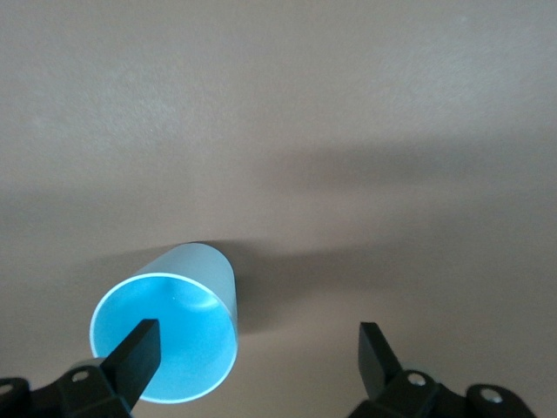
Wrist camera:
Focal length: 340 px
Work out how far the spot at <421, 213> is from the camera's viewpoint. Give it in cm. It's about 25.3 centimeters away.
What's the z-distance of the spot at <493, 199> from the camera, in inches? It's 9.9 inches away.
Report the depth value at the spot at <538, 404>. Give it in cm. It's about 29.7 centimeters away.
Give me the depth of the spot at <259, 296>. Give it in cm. About 26.2 centimeters from the camera.
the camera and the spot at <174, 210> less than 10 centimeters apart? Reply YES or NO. NO
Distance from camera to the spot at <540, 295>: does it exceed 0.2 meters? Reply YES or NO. YES
